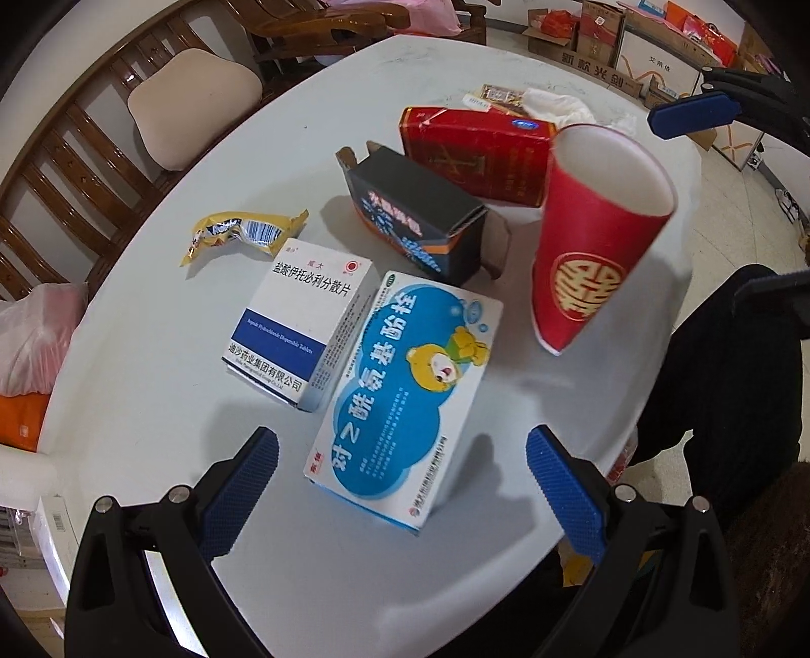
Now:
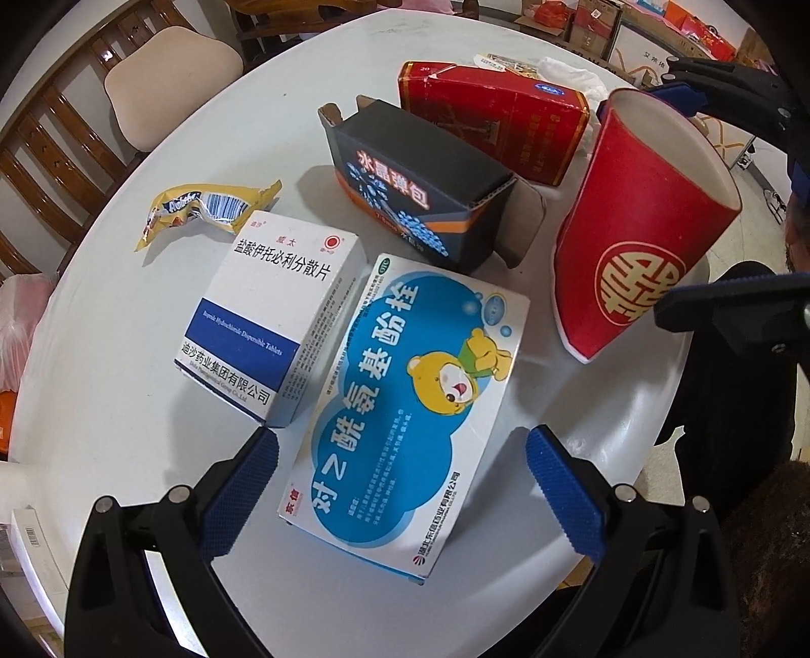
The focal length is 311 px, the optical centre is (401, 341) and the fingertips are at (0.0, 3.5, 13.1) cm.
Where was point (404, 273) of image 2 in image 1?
[405, 286]
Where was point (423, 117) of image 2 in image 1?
[419, 158]
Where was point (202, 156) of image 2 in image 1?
[235, 183]
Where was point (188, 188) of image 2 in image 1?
[229, 214]
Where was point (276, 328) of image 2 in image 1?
[307, 332]
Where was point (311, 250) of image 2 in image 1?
[335, 272]
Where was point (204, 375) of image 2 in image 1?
[247, 369]
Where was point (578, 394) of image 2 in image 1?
[550, 379]
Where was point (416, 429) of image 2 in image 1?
[413, 402]
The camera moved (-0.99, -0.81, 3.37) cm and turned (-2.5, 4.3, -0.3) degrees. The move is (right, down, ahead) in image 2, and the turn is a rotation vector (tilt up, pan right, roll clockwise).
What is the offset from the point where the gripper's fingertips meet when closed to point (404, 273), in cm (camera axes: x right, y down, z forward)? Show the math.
Same point in image 1: (405, 286)
Lens distortion: small
Without the rotation = (405, 286) rotated by (2.5, -4.3, 0.3) degrees = (382, 272)
Parallax in x = 382 - 404 = -22 px
Pixels from centre = 382 - 401 = -19 px
Depth = (focal length * move right - pixels from centre * move ahead) / parallax = (311 * (-0.99) - (-19) * 3.37) / (-22) = (-307.89 - (-64.03)) / (-22) = -243.86 / (-22) = 11.1 cm
Right of the camera = (x - centre x) * depth / focal length = (404 - 401) * 11.1 / 311 = 0.1 cm
Down from the camera = (y - centre y) * depth / focal length = (273 - 341) * 11.1 / 311 = -2.4 cm
From the fingertips = (right, down, depth) - fingertips = (0.1, -2.4, 11.1) - (0.0, 3.5, 13.1) = (0.1, -5.9, -2.0) cm
Between the fingers? no
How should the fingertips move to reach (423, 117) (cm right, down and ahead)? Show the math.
Same point in image 1: (419, 158)
Lens distortion: too large to triangulate
Depth: about 12.1 cm
Right of the camera: about 1.1 cm
Down from the camera: about -10.8 cm
From the fingertips = (right, down, depth) - fingertips = (1.1, -10.8, 12.1) - (0.0, 3.5, 13.1) = (1.1, -14.3, -1.0) cm
Between the fingers? no
